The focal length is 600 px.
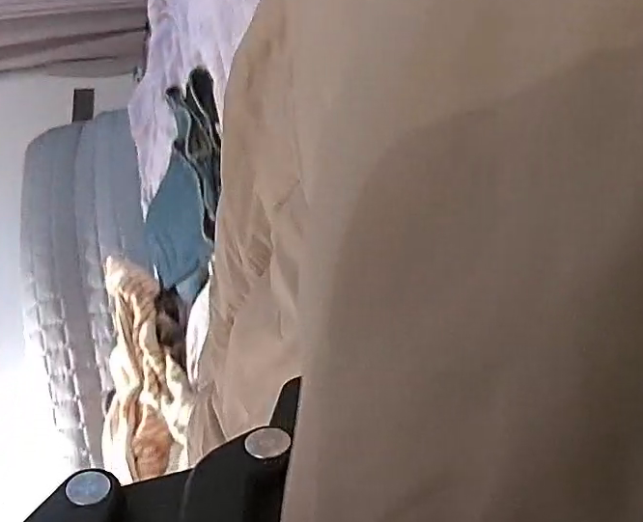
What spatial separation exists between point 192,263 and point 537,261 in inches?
45.64

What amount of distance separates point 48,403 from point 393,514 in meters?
1.598

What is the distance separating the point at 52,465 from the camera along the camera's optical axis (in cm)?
142.5

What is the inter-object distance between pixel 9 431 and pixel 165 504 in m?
1.838

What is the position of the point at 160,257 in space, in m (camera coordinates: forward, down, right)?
(1.243, -0.002, -0.345)

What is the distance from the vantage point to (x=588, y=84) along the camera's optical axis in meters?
0.056

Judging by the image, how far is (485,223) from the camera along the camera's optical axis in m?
0.064

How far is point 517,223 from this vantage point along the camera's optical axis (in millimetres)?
62

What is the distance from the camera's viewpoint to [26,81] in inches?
84.42

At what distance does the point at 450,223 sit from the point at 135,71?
97.22 inches

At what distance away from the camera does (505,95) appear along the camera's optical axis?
0.063 metres

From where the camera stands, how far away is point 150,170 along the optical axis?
147.2 centimetres

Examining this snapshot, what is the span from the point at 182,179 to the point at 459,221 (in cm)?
106.3

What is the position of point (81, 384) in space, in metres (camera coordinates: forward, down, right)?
(1.447, 0.332, -0.631)

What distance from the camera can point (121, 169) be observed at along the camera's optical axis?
5.505 feet

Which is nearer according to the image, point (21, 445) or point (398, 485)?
point (398, 485)

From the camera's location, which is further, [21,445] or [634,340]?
[21,445]

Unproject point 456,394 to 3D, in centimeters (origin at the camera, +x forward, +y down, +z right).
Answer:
(6.4, 1.5, 1.5)

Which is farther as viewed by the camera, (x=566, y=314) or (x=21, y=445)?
(x=21, y=445)

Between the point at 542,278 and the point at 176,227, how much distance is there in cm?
115.8

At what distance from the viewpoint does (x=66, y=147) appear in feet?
5.935
